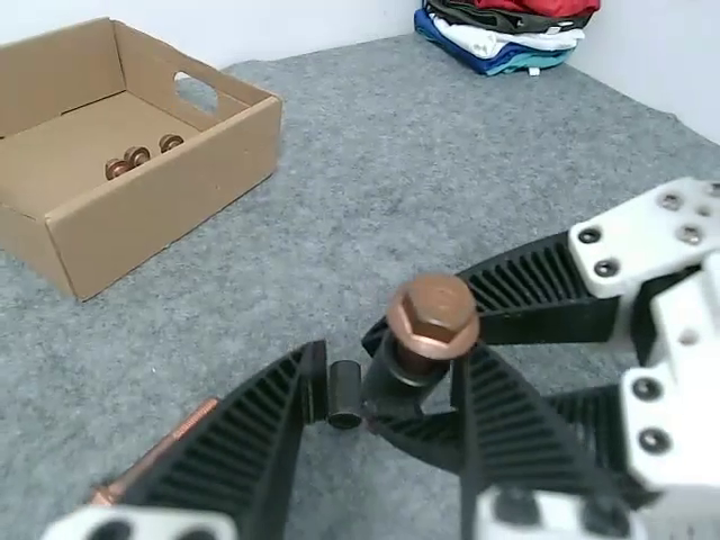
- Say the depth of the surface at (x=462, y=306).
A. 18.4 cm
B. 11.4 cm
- B
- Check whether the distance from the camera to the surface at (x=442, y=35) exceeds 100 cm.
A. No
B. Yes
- A
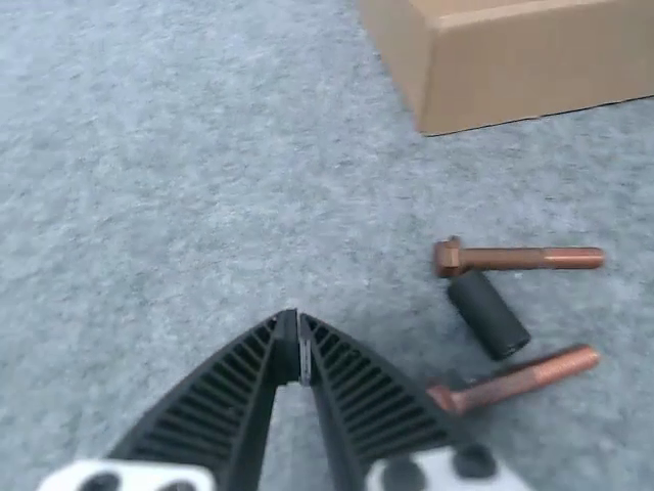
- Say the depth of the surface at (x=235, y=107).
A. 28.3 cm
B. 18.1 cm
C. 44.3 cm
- A
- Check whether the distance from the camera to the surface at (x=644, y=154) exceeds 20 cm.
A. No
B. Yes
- B
